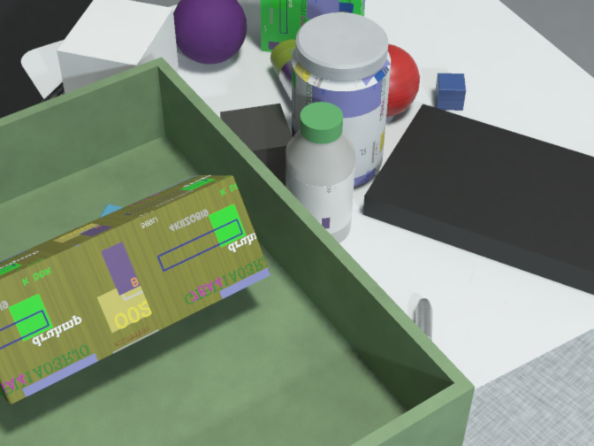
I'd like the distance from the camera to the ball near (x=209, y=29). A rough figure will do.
36 inches.
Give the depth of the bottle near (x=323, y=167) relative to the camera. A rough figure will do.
30 inches.
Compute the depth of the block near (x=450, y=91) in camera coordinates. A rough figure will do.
36 inches.
